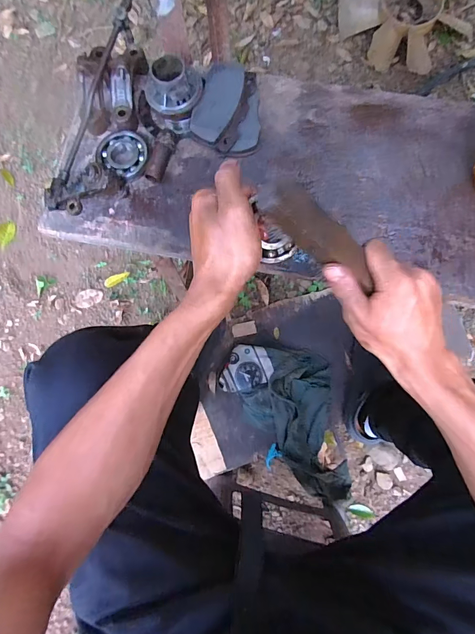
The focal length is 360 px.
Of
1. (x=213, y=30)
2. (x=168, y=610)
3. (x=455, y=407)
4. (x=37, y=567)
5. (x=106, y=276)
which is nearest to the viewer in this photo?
(x=37, y=567)

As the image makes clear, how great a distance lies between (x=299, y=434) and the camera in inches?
31.39

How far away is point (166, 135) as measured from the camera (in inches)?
18.52

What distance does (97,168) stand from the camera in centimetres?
42.2

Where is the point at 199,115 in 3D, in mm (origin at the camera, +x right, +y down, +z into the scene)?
(-49, -262, 463)

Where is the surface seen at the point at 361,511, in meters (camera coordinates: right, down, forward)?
(0.272, 0.427, 0.784)

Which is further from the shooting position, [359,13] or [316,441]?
[359,13]

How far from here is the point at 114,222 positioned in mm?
478

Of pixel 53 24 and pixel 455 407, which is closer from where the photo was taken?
pixel 455 407

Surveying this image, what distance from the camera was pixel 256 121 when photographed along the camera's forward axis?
480 millimetres

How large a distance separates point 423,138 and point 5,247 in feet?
3.046

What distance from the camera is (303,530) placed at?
77.3cm

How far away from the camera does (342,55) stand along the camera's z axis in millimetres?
961

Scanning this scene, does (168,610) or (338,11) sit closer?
(168,610)

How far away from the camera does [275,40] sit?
0.976 metres

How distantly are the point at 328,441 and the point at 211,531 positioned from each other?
0.501m

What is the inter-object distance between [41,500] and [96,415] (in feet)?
0.222

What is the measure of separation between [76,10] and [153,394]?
1.181 metres

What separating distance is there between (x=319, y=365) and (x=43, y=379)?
2.043ft

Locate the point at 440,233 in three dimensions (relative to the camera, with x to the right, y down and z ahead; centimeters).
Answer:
(26.3, -10.8, 46.1)

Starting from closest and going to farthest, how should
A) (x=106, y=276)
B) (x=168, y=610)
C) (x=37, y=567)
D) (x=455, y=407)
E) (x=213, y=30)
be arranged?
(x=37, y=567) → (x=455, y=407) → (x=168, y=610) → (x=213, y=30) → (x=106, y=276)

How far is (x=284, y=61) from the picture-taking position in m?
0.973

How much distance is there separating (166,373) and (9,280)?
78.9 cm
